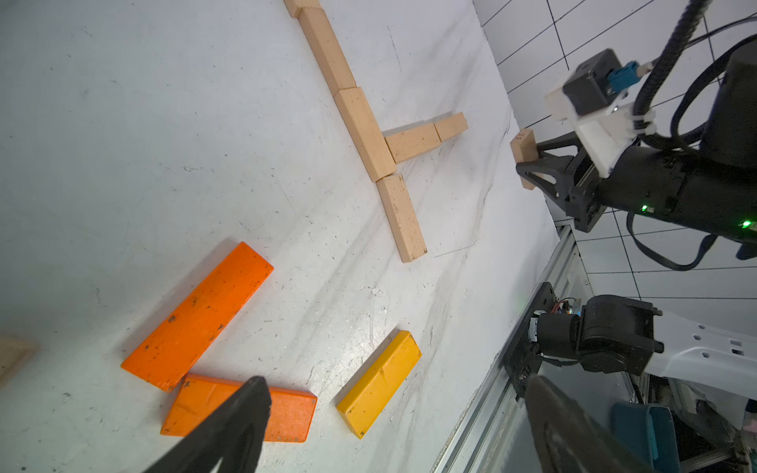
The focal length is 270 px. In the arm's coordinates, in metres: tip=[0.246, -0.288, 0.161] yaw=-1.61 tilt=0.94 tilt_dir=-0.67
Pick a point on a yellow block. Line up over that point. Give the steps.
Yellow block: at (361, 406)
Going straight down, the gripper lands at: (275, 345)
Error right in the picture ≈ 0.069 m
Error up in the picture ≈ -0.049 m
Picture right, in the arm's axes = (cos(yaw), sin(yaw)) = (cos(-1.61), sin(-1.61)) = (-0.039, -0.999)
Picture up, in the arm's axes = (-sin(yaw), cos(yaw)) = (0.999, -0.039)
Move = error right × picture right + error up × picture up = 0.069 × (-0.039, -0.999) + (-0.049) × (0.999, -0.039) = (-0.052, -0.067) m
New position = tip + move = (0.246, -0.288) + (-0.052, -0.067) = (0.194, -0.355) m
Length of the move = √((-0.052)² + (-0.067)²) = 0.085 m
Lined up already (within 0.02 m)? 0.085 ≥ 0.02, so no
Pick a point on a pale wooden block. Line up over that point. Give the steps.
Pale wooden block: at (392, 189)
Going straight down, the gripper lands at: (275, 345)
Error right in the picture ≈ 0.102 m
Error up in the picture ≈ 0.139 m
Picture right, in the arm's axes = (cos(yaw), sin(yaw)) = (cos(-1.61), sin(-1.61)) = (-0.039, -0.999)
Picture up, in the arm's axes = (-sin(yaw), cos(yaw)) = (0.999, -0.039)
Move = error right × picture right + error up × picture up = 0.102 × (-0.039, -0.999) + 0.139 × (0.999, -0.039) = (0.135, -0.107) m
New position = tip + move = (0.246, -0.288) + (0.135, -0.107) = (0.381, -0.395) m
Length of the move = √(0.135² + (-0.107)²) = 0.172 m
Lined up already (within 0.02 m)? 0.172 ≥ 0.02, so no
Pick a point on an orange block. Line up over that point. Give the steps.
Orange block: at (182, 337)
Going straight down, the gripper lands at: (275, 345)
Error right in the picture ≈ -0.058 m
Error up in the picture ≈ 0.010 m
Picture right, in the arm's axes = (cos(yaw), sin(yaw)) = (cos(-1.61), sin(-1.61)) = (-0.039, -0.999)
Picture up, in the arm's axes = (-sin(yaw), cos(yaw)) = (0.999, -0.039)
Move = error right × picture right + error up × picture up = -0.058 × (-0.039, -0.999) + 0.010 × (0.999, -0.039) = (0.012, 0.058) m
New position = tip + move = (0.246, -0.288) + (0.012, 0.058) = (0.258, -0.230) m
Length of the move = √(0.012² + 0.058²) = 0.059 m
Lined up already (within 0.02 m)? 0.059 ≥ 0.02, so no
